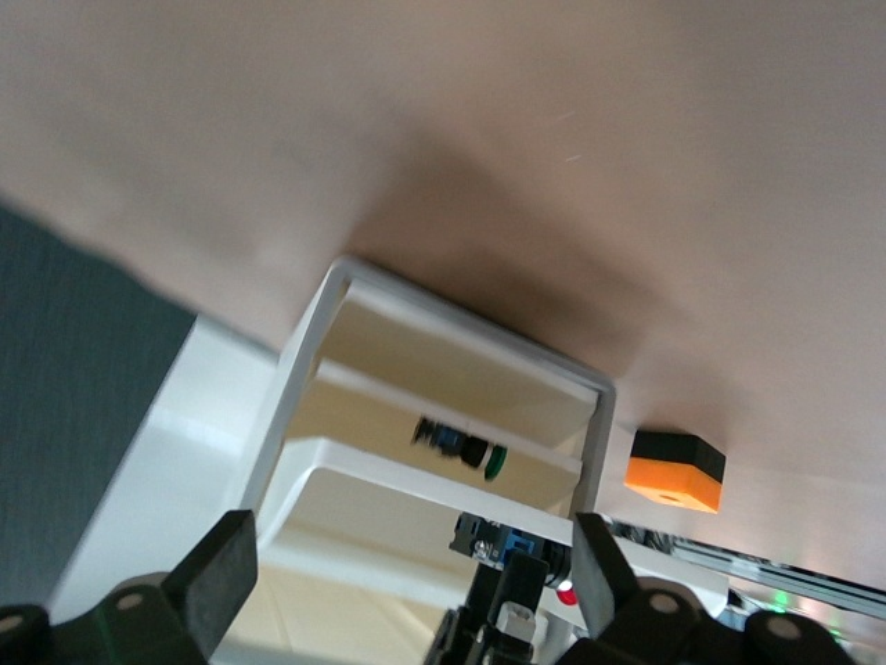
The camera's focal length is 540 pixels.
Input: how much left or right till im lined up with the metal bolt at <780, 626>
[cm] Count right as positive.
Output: 7.1
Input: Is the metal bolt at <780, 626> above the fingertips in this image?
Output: no
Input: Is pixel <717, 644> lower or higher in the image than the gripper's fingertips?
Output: lower
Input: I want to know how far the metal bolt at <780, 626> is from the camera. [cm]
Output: 9.6
